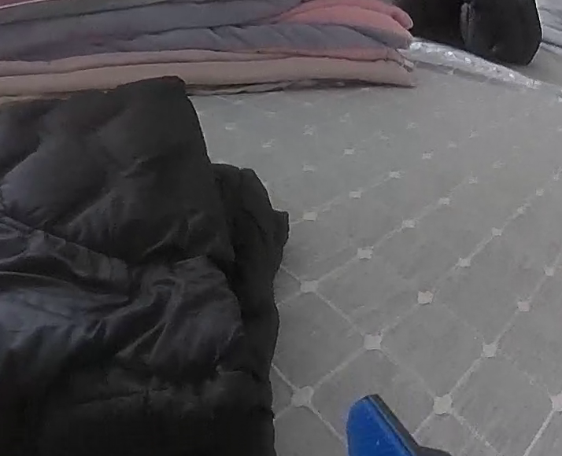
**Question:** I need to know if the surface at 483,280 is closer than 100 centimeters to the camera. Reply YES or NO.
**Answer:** YES.

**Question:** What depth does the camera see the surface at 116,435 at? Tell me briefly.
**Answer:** Looks like 19.1 centimeters.

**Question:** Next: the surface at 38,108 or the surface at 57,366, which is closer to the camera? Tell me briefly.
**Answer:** Should be the surface at 57,366.

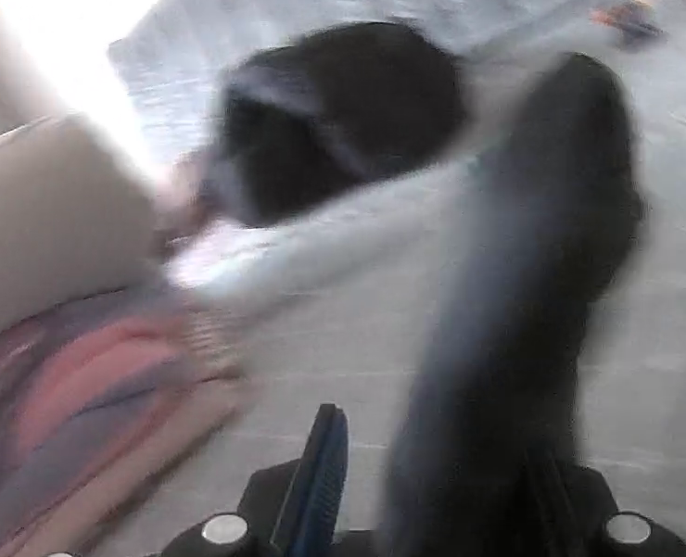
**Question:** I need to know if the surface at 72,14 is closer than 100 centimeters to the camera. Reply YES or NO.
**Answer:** NO.

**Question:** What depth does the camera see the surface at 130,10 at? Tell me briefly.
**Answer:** Looks like 184.1 centimeters.

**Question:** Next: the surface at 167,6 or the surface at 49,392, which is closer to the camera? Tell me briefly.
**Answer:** Should be the surface at 49,392.

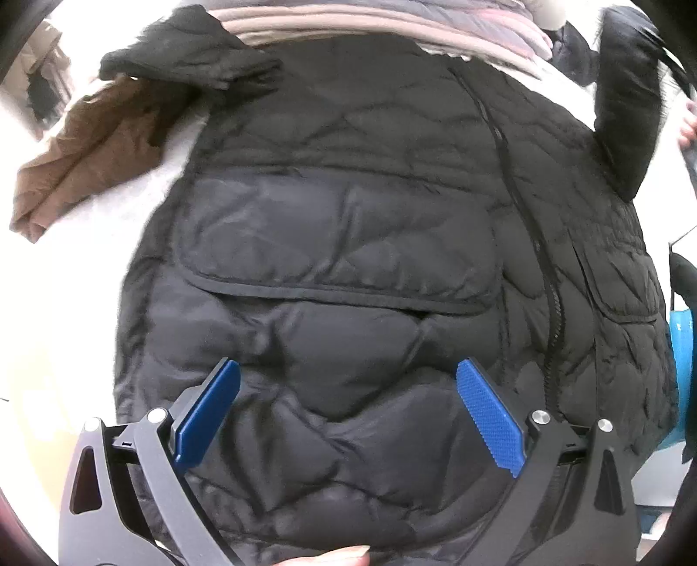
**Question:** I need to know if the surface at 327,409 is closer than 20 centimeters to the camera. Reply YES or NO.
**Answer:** YES.

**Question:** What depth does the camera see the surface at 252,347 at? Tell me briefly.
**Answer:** Looks like 13.7 centimeters.

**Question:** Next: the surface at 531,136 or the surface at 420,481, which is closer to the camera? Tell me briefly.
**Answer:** Should be the surface at 420,481.

